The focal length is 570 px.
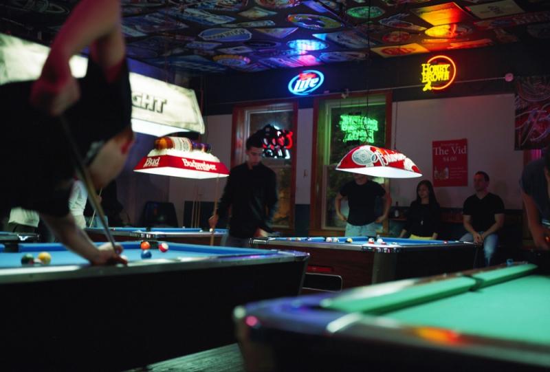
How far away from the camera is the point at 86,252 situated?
2.23m

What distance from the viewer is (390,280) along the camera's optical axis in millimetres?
4184

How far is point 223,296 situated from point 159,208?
6.72 metres

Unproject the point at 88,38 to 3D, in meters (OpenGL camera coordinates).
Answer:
(-0.49, 0.39, -1.48)

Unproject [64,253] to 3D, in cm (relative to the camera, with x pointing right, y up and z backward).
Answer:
(-119, -38, -322)

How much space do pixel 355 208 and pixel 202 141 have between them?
12.3ft

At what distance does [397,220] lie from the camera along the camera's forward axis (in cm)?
798

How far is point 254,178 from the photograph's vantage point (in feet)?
17.4

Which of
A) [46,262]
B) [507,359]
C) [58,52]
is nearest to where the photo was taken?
[507,359]

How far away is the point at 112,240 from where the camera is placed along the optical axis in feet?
7.46

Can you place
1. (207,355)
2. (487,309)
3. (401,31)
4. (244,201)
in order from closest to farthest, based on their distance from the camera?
(487,309), (207,355), (244,201), (401,31)

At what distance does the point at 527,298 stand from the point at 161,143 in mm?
3612

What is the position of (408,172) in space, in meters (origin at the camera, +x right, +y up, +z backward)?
(1.35, 0.13, -5.75)

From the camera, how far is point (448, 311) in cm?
166

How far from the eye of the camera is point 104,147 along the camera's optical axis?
66.6 inches

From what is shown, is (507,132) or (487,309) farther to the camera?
(507,132)

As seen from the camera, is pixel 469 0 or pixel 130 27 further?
pixel 130 27

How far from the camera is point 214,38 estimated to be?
25.0 feet

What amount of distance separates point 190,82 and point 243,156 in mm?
1713

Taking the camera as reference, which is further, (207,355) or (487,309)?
(207,355)

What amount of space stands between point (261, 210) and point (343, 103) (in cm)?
402

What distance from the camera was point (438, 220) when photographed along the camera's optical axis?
7.46 metres

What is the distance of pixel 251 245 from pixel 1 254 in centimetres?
211
